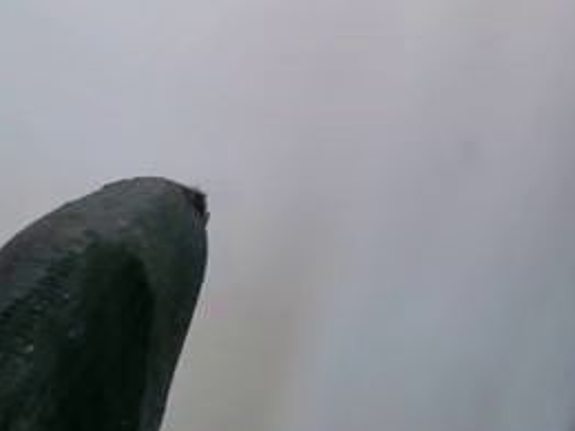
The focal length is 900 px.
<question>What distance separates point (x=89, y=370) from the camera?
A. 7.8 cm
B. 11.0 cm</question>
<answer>A</answer>
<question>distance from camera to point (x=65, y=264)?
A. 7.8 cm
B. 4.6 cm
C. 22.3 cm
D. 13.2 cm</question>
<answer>A</answer>
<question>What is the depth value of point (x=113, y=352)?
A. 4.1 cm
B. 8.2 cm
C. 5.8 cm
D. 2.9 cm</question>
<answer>B</answer>
